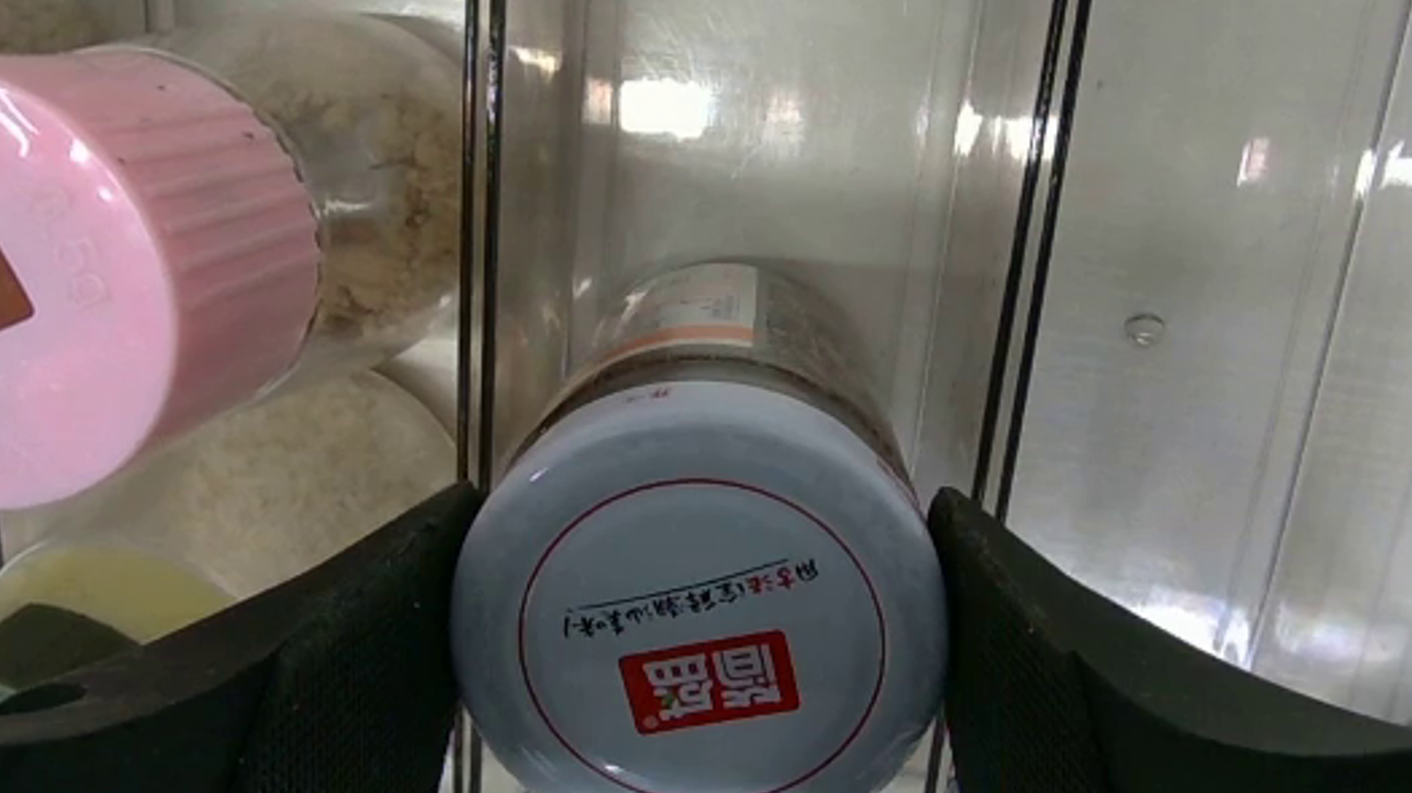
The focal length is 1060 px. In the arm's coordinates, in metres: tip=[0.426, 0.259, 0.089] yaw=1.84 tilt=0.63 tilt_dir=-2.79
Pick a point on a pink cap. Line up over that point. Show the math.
Pink cap: at (63, 275)
Going straight down, the gripper lands at: (703, 509)
Gap right in the picture ≈ -0.058 m
Gap up in the picture ≈ 0.040 m
Picture right, in the arm's axes = (cos(yaw), sin(yaw)) = (cos(1.84), sin(1.84)) = (-0.266, 0.964)
Picture up, in the arm's axes = (-sin(yaw), cos(yaw)) = (-0.964, -0.266)
Move = gap right × picture right + gap up × picture up = -0.058 × (-0.266, 0.964) + 0.040 × (-0.964, -0.266) = (-0.023, -0.067) m
Goal = tip + move = (0.426, 0.259) + (-0.023, -0.067) = (0.403, 0.192) m
Distance to move = √((-0.023)² + (-0.067)²) = 0.071 m
Lined up to begin with (within 0.02 m)? 0.071 ≥ 0.02, so no
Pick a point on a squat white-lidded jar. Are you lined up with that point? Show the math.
Squat white-lidded jar: at (700, 638)
Going straight down, the gripper lands at: (703, 509)
Gap right in the picture ≈ 0.003 m
Gap up in the picture ≈ -0.004 m
Picture right, in the arm's axes = (cos(yaw), sin(yaw)) = (cos(1.84), sin(1.84)) = (-0.266, 0.964)
Picture up, in the arm's axes = (-sin(yaw), cos(yaw)) = (-0.964, -0.266)
Move = gap right × picture right + gap up × picture up = 0.003 × (-0.266, 0.964) + (-0.004) × (-0.964, -0.266) = (0.003, 0.004) m
Goal = tip + move = (0.426, 0.259) + (0.003, 0.004) = (0.429, 0.263) m
Distance to move = √(0.003² + 0.004²) = 0.005 m
Lined up (within 0.02 m)? 0.005 < 0.02, so yes
